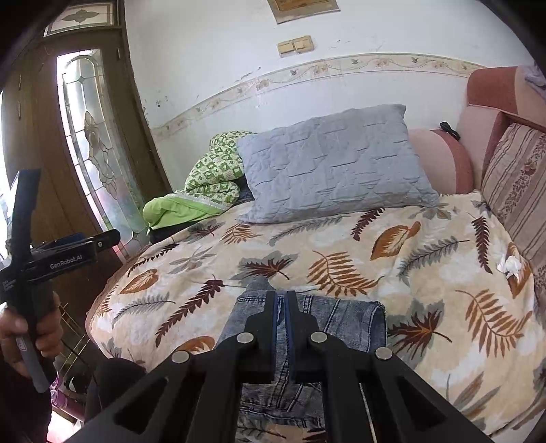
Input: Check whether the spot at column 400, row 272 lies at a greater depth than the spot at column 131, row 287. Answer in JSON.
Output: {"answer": false}
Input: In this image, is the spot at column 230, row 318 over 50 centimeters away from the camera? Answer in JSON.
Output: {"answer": false}
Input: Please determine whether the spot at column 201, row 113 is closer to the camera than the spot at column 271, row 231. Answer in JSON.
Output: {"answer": false}
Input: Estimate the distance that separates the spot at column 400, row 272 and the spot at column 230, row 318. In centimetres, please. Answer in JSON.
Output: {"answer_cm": 31.4}
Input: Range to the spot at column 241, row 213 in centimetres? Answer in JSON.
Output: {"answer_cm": 78.6}
